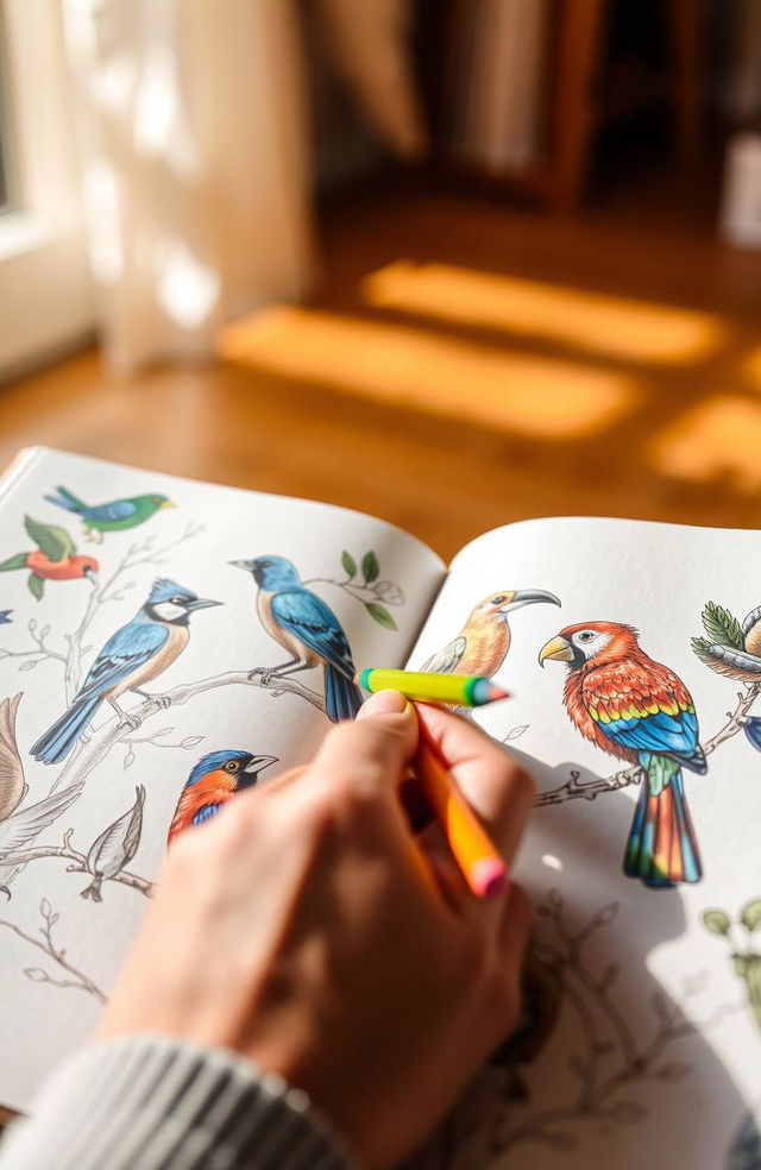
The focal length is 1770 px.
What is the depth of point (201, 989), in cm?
41.6
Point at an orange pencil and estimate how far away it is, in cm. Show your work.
Pixel: (458, 822)
Edges: (417, 722), (496, 895)
Size in pixels = √((496 - 417)² + (895 - 722)²) = 190 px
Real size ≈ 5.0 cm
Depth = focal length · real size / size in pixels = 1770 · 5.0 / 190 = 46.6 cm
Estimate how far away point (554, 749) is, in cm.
53.0
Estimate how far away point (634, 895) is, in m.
0.49
